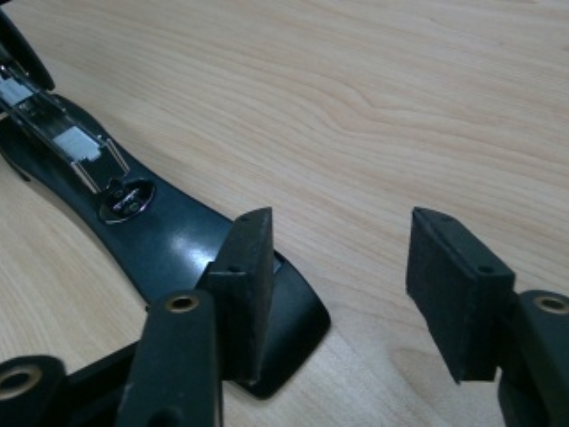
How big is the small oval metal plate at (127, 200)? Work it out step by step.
True size ≈ 2.6 cm
Edges: (100, 215), (153, 188)
Size in pixels = √((153 - 100)² + (215 - 188)²) = 59 px
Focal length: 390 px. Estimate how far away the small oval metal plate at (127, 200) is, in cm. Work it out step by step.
Distance from the camera = focal length · true size / size in pixels = 390 · 2.6 / 59 = 17.2 cm
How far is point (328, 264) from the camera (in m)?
0.162
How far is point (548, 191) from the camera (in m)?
0.171
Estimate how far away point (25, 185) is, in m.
0.220
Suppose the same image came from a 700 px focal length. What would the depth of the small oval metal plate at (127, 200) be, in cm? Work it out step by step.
Distance from the camera = focal length · true size / size in pixels = 700 · 2.6 / 59 = 30.8 cm
